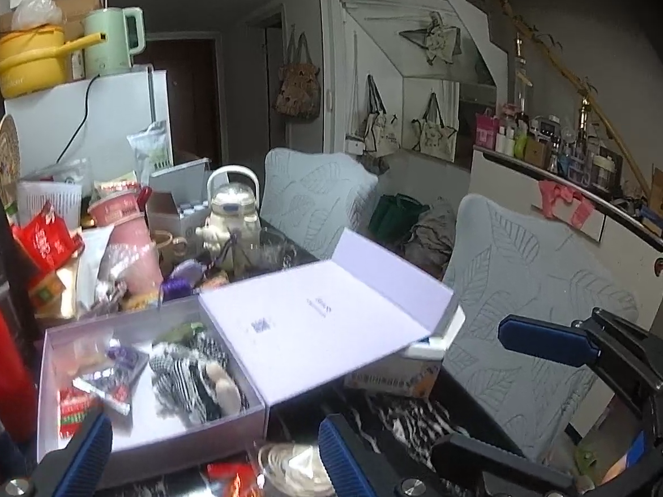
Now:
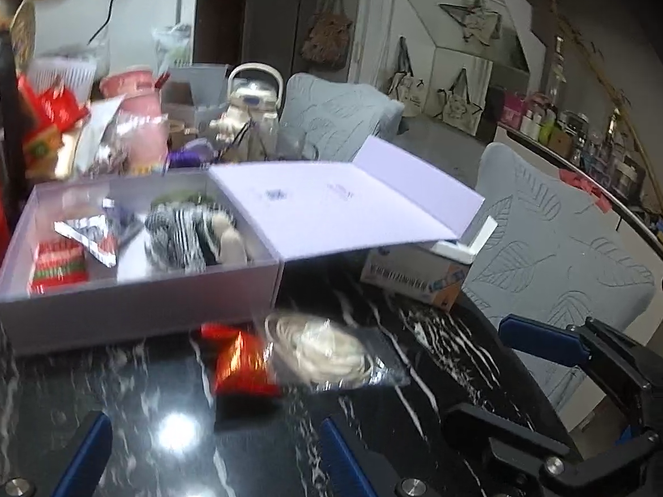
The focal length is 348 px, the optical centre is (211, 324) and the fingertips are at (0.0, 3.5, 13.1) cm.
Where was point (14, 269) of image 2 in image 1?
[45, 422]
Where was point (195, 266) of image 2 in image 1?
[197, 412]
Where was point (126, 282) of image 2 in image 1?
[143, 441]
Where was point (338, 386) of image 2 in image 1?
out of view
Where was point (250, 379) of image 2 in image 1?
out of view
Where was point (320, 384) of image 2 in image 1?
out of view
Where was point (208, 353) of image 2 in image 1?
[215, 484]
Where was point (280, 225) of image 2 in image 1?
[266, 365]
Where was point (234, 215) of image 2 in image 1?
[225, 354]
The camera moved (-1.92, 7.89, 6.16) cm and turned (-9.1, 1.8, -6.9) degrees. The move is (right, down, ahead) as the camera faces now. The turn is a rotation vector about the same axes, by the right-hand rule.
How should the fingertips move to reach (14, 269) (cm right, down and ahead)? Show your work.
Match in image 1: (45, 422)
Lens distortion: too large to triangulate
Depth ≈ 26.5 cm
Right of the camera ≈ -17.1 cm
Down from the camera ≈ -4.7 cm
Offset = (right, down, depth) − fingertips = (-17.1, -4.7, 26.5) − (0.0, 3.5, 13.1) = (-17.1, -8.2, 13.4) cm
Between the fingers? no
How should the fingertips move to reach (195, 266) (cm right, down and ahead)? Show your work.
Match in image 1: (197, 412)
Lens distortion: small
With the camera's turn undone = (197, 412) rotated by (9.1, -1.8, 6.9) degrees = (180, 352)
Disparity in y = 352 − 266 = 86 px
Pixels from centre = 352 − 324 = 28 px
Depth = (focal length × move down − pixels from centre × move ahead) ÷ disparity = (348 × 7.89 − 28 × 6.16) ÷ 86 = (2745.72 − 172.48) ÷ 86 = 2573.24 ÷ 86 = 29.9 cm
Right of the camera = (x − centre x) × depth ÷ focal length = (195 − 211) × 29.9 ÷ 348 = -1.4 cm
Down from the camera = (y − centre y) × depth ÷ focal length = (266 − 324) × 29.9 ÷ 348 = -5.0 cm
Offset = (right, down, depth) − fingertips = (-1.4, -5.0, 29.9) − (0.0, 3.5, 13.1) = (-1.4, -8.5, 16.8) cm
Between the fingers? no
